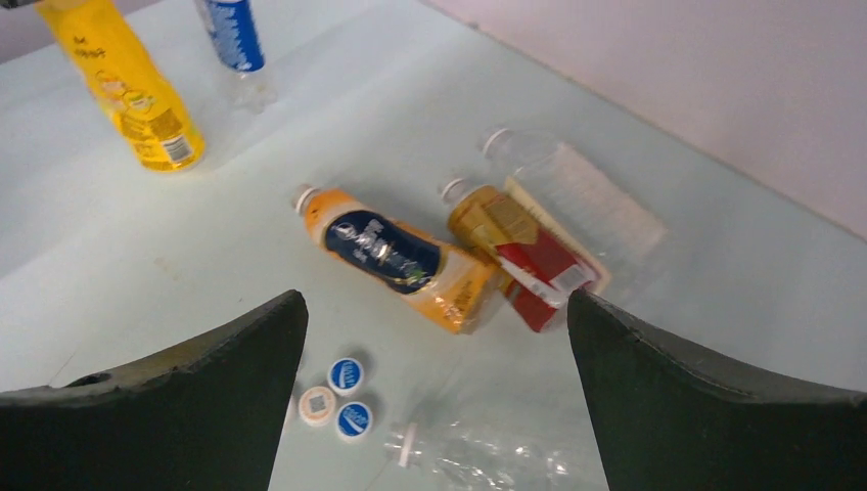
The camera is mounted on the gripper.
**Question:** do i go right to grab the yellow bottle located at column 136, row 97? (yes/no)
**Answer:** No.

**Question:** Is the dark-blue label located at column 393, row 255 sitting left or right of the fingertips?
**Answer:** Left.

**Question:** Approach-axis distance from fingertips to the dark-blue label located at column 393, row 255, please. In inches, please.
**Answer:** 6.1 in.

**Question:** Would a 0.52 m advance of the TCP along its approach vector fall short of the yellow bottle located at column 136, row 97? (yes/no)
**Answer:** No.

